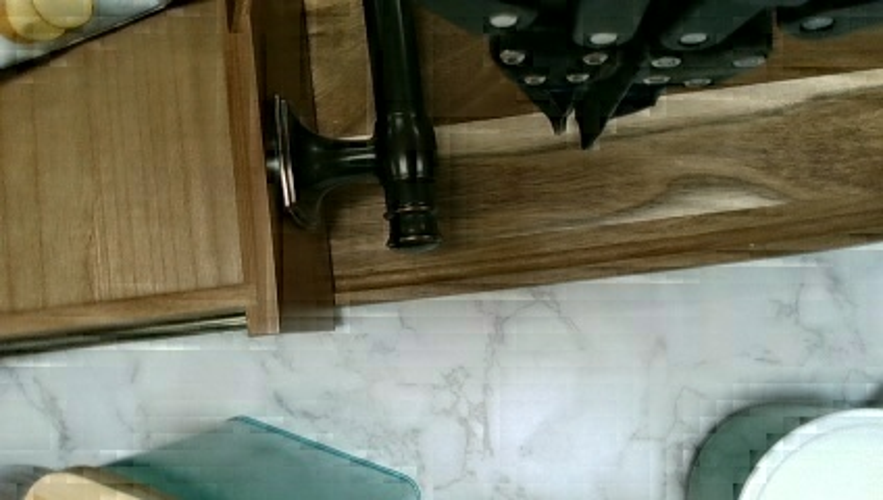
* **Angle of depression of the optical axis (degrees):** 83
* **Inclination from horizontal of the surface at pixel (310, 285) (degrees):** 89
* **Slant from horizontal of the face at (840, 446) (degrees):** 6
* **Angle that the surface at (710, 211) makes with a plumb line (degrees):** 88
